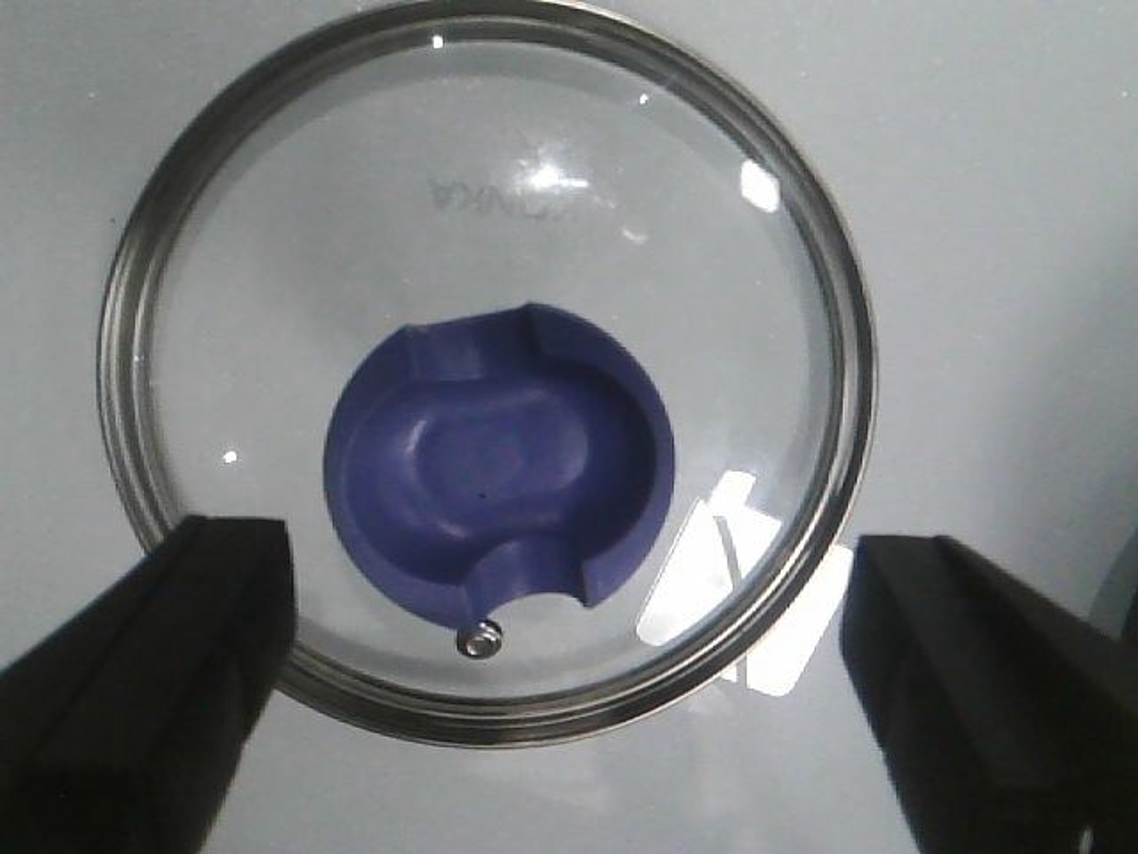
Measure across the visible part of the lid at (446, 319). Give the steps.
Physical span ≈ 17.4 cm
Edge pixels: (226, 90), (754, 639)
Span in the image = sqrt((754 - 226)^2 + (639 - 90)^2) = 762 px
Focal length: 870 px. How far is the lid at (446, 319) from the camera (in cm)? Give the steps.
Depth = focal length * physical span / span in the image = 870 * 17.4 / 762 = 19.9 cm
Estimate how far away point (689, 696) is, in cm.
22.6
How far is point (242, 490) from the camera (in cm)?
20.6
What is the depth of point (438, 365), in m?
0.147
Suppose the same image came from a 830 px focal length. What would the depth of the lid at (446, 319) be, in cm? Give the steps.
Depth = focal length * physical span / span in the image = 830 * 17.4 / 762 = 19.0 cm
